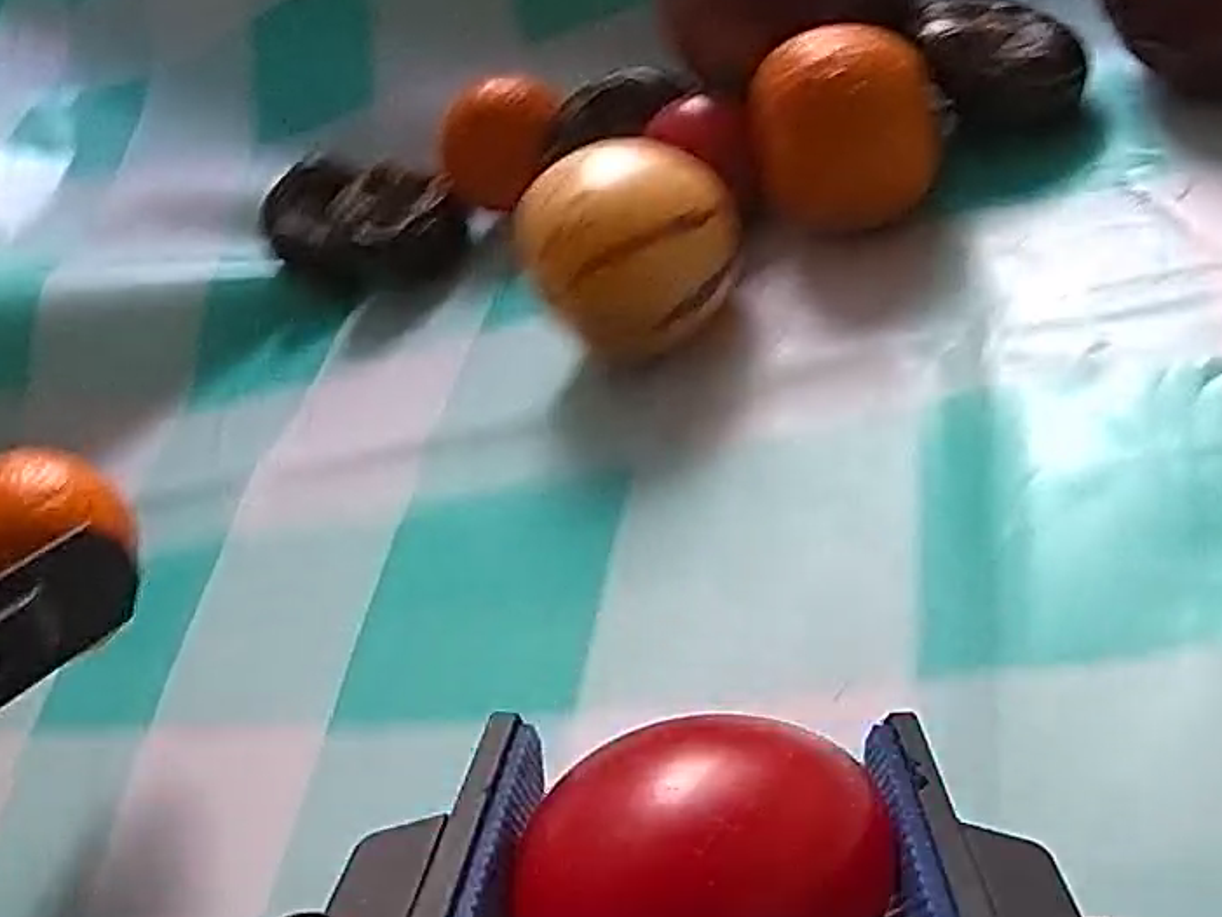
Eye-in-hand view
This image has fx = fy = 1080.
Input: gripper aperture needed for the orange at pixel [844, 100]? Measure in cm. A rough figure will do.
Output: ~4 centimetres
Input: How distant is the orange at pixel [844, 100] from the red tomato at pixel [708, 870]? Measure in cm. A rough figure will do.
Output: ~16 centimetres
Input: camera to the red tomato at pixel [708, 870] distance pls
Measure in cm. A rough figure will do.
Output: ~9 centimetres
